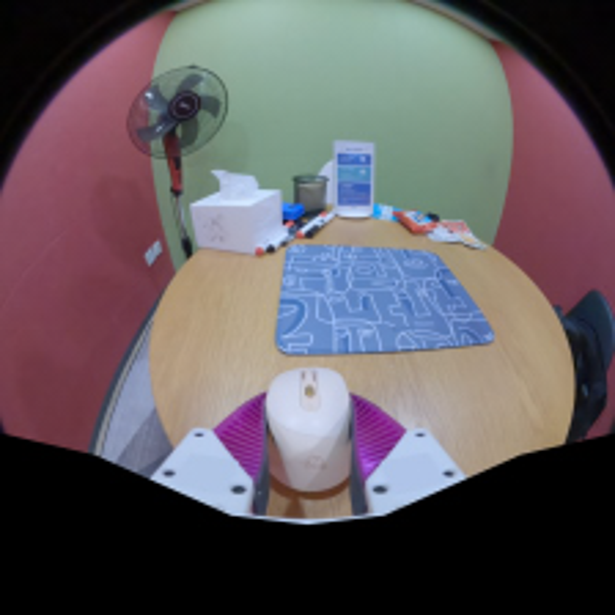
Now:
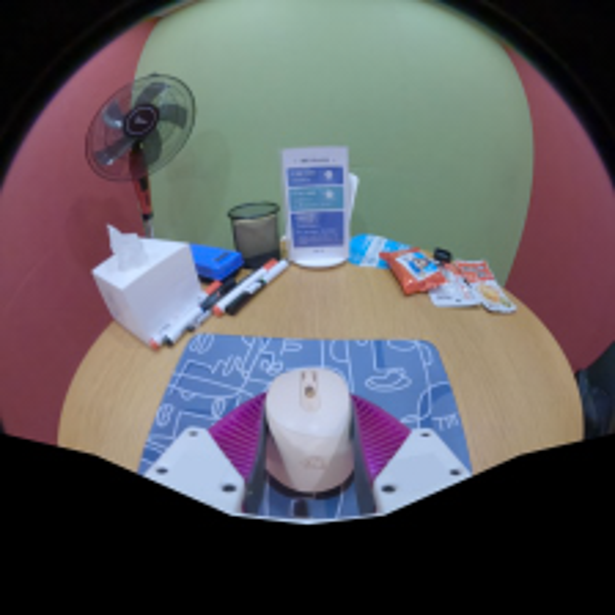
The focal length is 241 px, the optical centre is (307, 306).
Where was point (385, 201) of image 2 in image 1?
[381, 187]
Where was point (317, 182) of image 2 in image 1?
[355, 163]
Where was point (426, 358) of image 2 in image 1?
[432, 257]
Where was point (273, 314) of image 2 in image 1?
[336, 238]
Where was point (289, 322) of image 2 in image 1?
[349, 241]
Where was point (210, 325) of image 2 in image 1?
[298, 241]
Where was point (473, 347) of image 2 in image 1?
[459, 259]
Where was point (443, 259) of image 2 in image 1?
[434, 218]
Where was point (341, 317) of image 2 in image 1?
[379, 240]
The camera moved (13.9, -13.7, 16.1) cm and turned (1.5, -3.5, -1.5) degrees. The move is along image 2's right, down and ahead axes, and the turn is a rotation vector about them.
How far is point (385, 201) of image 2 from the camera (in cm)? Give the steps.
In image 1: (381, 187)
Lens distortion: too large to triangulate
Estimated depth: about 106.2 cm
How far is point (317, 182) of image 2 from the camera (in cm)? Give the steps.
In image 1: (355, 163)
Lens distortion: too large to triangulate
Estimated depth: about 33.6 cm
